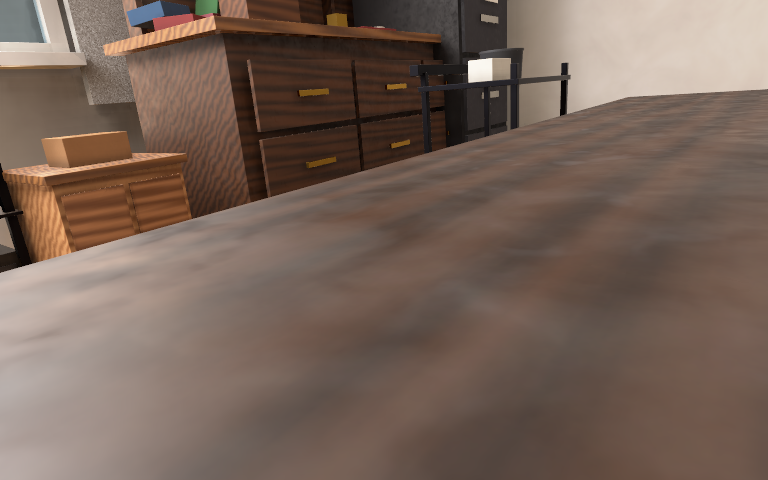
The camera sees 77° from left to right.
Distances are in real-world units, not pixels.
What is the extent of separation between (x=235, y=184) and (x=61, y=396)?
78.68 inches

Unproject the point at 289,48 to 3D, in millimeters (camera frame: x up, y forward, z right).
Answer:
(816, 2044, -403)

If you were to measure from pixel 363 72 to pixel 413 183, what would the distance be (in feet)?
7.272

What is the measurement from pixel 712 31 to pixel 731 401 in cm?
367.1

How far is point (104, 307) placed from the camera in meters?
0.137

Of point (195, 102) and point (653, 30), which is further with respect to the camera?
point (653, 30)

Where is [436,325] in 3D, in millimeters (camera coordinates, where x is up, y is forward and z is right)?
(-20, 111, 12)

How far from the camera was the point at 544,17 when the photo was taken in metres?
3.445

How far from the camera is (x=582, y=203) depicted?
20.5cm

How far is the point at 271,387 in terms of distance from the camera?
0.092m

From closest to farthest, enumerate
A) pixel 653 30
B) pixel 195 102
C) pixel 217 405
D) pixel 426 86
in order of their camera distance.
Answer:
pixel 217 405
pixel 426 86
pixel 195 102
pixel 653 30

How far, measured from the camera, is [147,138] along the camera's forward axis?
230.3cm

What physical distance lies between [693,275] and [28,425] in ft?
0.499

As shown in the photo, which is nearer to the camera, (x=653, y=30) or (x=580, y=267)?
(x=580, y=267)

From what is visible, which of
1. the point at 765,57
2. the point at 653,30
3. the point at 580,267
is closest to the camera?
the point at 580,267

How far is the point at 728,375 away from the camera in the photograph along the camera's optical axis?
84 mm

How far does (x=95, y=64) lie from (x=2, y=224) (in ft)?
3.042

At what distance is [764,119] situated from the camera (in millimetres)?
444

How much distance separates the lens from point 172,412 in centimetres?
8.7

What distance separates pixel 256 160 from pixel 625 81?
2628 millimetres

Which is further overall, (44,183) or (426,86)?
(426,86)

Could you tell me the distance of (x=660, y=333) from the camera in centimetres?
9.9

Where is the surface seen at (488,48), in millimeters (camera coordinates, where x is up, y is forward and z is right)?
(1238, 3102, 676)
